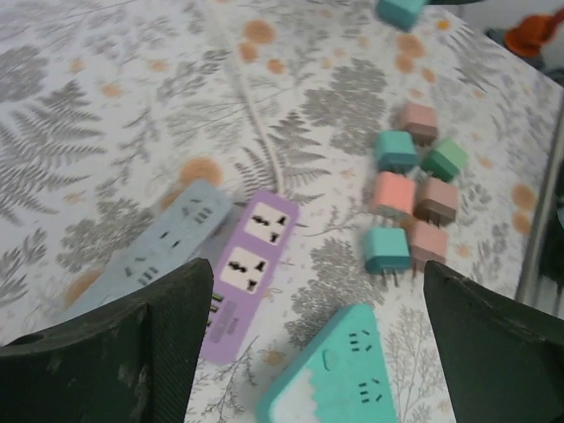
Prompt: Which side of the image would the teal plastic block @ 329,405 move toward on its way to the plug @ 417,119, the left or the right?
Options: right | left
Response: right

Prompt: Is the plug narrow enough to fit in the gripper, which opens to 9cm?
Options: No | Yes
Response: Yes

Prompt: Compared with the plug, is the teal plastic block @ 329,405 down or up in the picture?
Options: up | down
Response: down

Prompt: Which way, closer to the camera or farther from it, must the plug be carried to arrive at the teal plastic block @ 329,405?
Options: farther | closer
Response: closer

